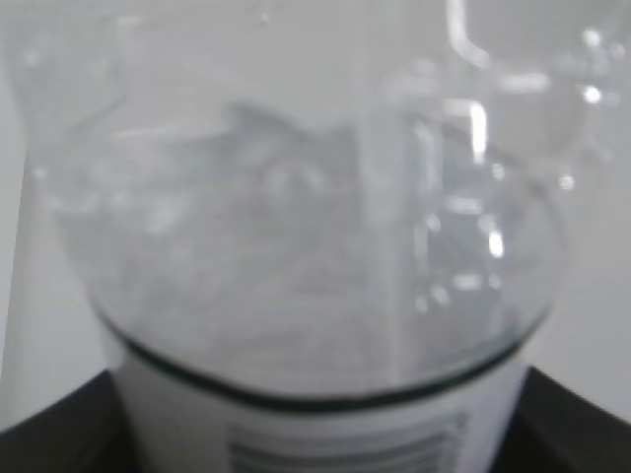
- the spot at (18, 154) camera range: 45.9 cm
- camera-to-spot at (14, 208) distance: 44.4 cm
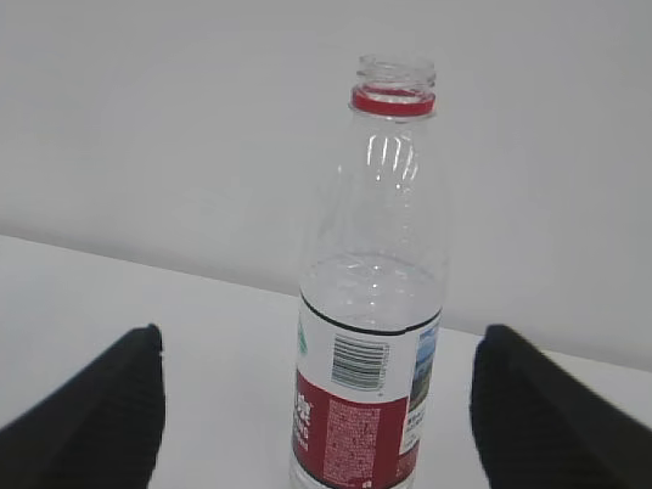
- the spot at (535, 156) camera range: 40.5 cm
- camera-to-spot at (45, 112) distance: 50.0 cm
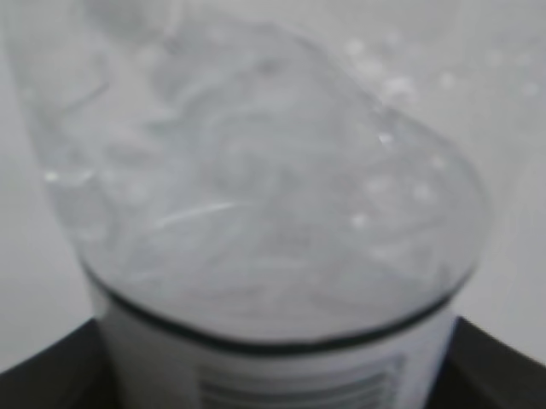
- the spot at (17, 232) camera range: 31.3 cm
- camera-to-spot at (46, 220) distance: 33.8 cm
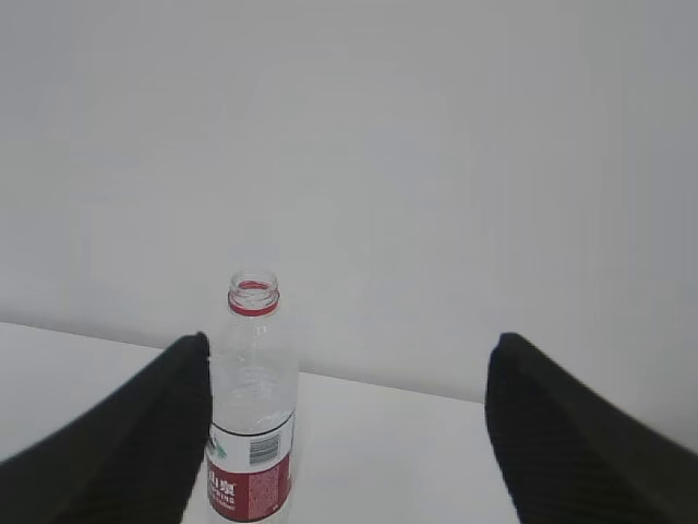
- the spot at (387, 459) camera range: 49.7 cm
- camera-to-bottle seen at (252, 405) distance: 34.9 cm
